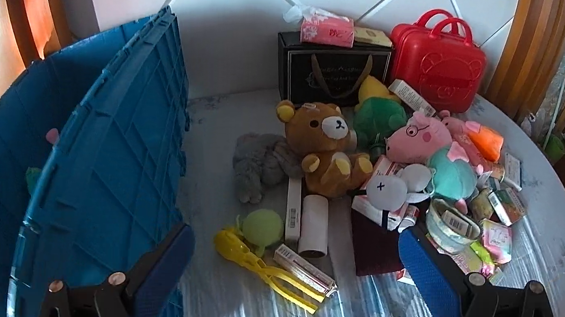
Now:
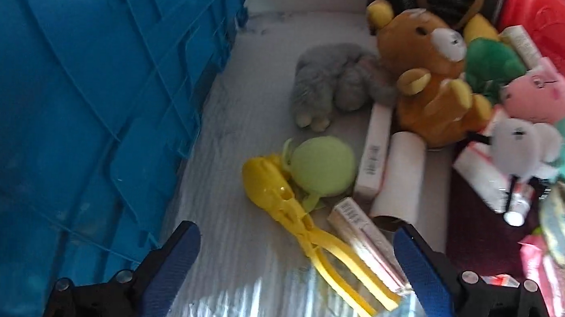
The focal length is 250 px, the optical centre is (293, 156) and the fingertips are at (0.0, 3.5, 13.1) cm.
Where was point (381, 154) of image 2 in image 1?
[298, 213]
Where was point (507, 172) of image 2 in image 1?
[380, 209]
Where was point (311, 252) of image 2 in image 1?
[268, 280]
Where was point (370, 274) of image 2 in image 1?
[307, 286]
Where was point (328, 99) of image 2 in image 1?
[258, 182]
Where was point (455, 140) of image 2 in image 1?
[350, 190]
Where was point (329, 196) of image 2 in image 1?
[270, 245]
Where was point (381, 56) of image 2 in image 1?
[289, 143]
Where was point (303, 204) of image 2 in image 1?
[255, 253]
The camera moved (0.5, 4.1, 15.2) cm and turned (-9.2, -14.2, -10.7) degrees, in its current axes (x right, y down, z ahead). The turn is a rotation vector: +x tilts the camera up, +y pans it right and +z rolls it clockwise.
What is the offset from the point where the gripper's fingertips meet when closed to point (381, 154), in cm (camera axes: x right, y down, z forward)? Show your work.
Same point in image 1: (298, 213)
Lens distortion: too large to triangulate
Estimated depth ~ 24.3 cm
Right of the camera ~ 9.0 cm
Down from the camera ~ -0.2 cm
Offset = (right, down, depth) - fingertips = (9.0, -0.2, 24.3) - (0.0, 3.5, 13.1) = (9.0, -3.7, 11.2) cm
If I closed now, would that point be between the fingertips? no
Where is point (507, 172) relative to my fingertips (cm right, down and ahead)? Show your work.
Same point in image 1: (380, 209)
Lens distortion: too large to triangulate
Estimated depth ~ 16.7 cm
Right of the camera ~ 19.7 cm
Down from the camera ~ 1.5 cm
Offset = (right, down, depth) - fingertips = (19.7, 1.5, 16.7) - (0.0, 3.5, 13.1) = (19.7, -2.0, 3.6) cm
If I closed now, would that point be between the fingertips? no
